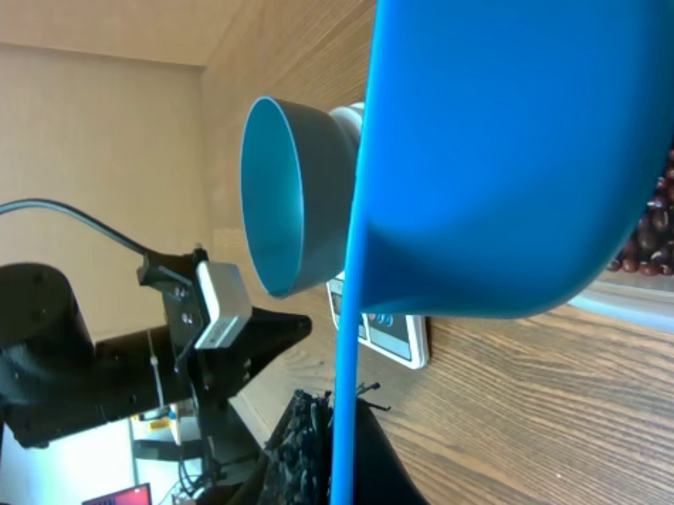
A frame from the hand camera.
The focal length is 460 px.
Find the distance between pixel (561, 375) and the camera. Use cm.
The depth is 26.1 centimetres.
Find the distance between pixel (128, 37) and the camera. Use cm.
The depth is 91.8 centimetres.
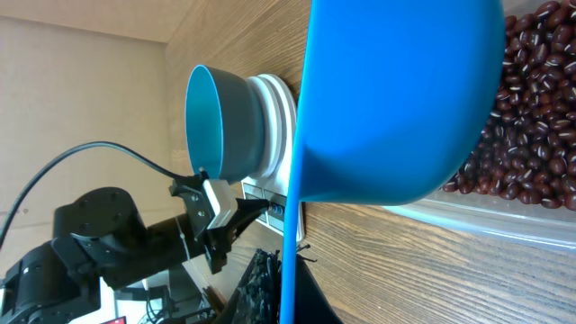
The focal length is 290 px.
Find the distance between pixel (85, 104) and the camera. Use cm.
The depth is 96.5 centimetres.
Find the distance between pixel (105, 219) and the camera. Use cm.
The depth is 26.9 centimetres.
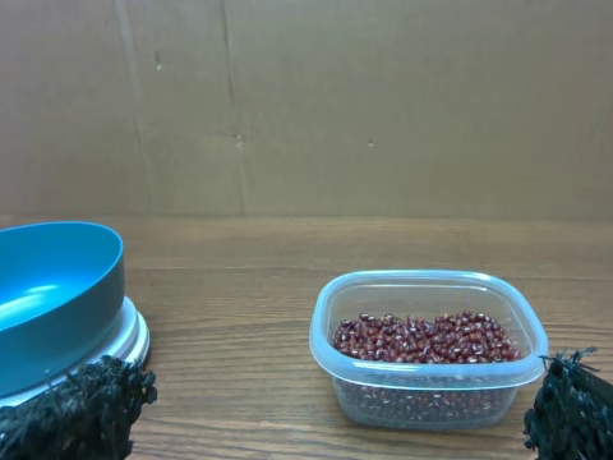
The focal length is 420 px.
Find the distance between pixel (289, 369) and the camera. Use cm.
The depth is 35.3 centimetres.
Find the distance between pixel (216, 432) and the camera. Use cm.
The depth is 30.3 centimetres.
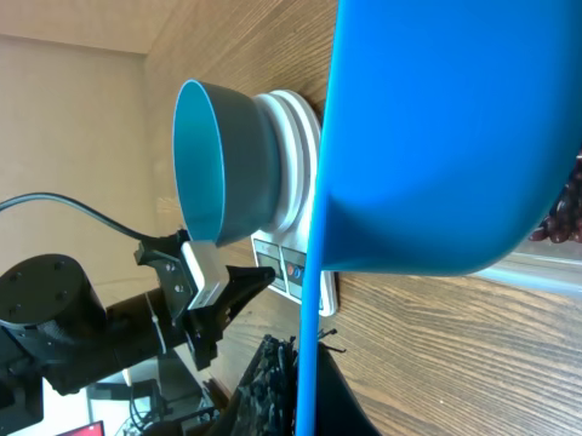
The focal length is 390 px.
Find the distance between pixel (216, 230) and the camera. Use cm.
The depth is 43.0 centimetres.
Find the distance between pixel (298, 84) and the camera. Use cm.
The depth is 40.4 centimetres.
